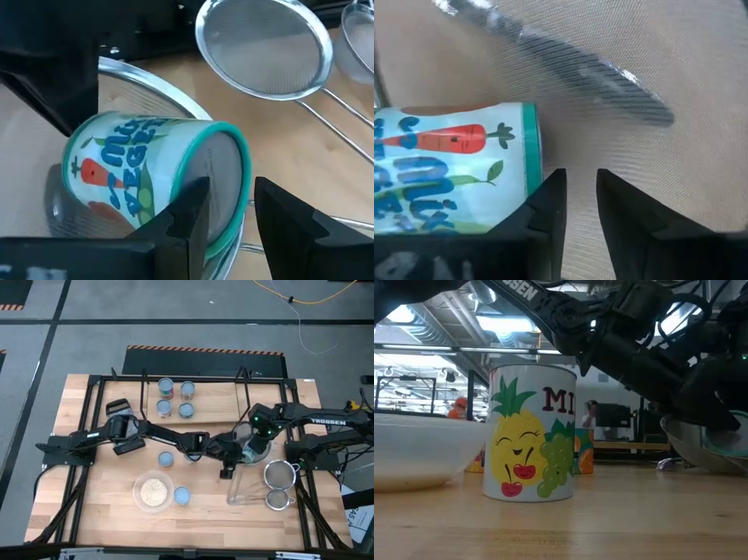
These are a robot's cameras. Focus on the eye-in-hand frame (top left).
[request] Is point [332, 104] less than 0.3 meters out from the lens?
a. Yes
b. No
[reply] a
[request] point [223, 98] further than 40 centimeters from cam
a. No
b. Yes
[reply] a
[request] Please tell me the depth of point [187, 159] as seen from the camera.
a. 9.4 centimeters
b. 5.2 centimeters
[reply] a
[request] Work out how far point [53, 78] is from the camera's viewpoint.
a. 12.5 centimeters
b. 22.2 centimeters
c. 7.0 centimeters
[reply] a
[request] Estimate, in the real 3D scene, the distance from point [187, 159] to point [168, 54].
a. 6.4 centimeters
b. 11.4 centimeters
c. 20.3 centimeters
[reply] c
